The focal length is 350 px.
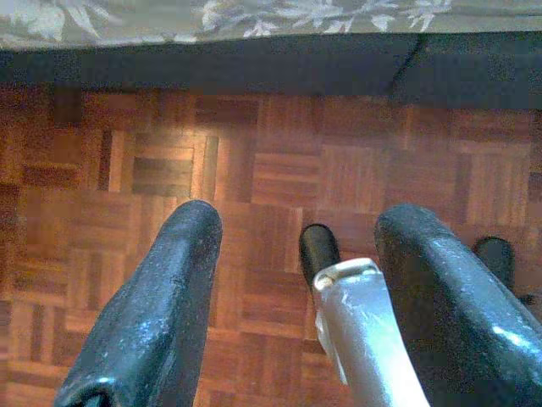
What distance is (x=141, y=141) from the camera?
732mm

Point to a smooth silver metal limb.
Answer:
(364, 331)

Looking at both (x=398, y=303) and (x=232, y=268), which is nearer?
(x=398, y=303)

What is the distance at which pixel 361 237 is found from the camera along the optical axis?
2.219ft

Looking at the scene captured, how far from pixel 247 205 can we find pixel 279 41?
33.6cm

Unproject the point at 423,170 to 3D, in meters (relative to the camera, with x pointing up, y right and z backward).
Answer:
(0.062, 0.288, -0.668)

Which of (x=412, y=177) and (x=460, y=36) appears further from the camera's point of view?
(x=412, y=177)

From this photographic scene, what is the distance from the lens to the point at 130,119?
73.5cm

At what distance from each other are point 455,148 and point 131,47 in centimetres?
59.4

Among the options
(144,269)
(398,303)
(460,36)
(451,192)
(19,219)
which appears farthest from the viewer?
(19,219)

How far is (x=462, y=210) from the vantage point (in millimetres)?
659

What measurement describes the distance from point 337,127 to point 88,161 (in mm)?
537

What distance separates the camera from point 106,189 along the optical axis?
2.412 feet

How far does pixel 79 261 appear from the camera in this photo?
2.407 ft

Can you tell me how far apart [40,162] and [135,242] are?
0.933ft

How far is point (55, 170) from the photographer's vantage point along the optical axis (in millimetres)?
748

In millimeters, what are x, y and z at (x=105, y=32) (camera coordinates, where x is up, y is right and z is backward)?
(225, -227, -455)

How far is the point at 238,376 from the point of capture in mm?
691
